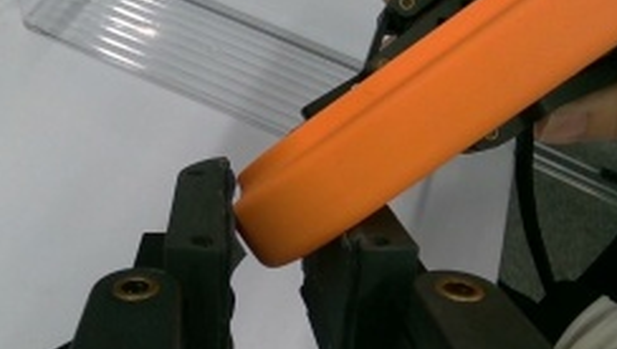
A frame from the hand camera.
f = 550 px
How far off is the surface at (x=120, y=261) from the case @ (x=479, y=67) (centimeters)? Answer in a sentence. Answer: The 3D distance between the case @ (x=479, y=67) and the surface at (x=120, y=261) comes to 23.3cm.
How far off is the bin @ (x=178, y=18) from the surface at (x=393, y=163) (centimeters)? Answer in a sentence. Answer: The 3D distance between the surface at (x=393, y=163) and the bin @ (x=178, y=18) comes to 33.5cm.
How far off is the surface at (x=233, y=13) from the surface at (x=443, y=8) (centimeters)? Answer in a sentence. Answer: The 3D distance between the surface at (x=443, y=8) and the surface at (x=233, y=13) comes to 24.1cm.
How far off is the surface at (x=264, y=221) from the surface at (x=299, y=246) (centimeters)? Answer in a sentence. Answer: The 3D distance between the surface at (x=299, y=246) and the surface at (x=264, y=221) comes to 0.7cm.
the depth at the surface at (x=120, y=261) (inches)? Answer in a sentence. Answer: The surface at (x=120, y=261) appears at a camera distance of 10.9in.
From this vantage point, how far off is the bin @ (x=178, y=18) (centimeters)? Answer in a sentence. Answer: In camera coordinates, the bin @ (x=178, y=18) has a depth of 38.9cm.
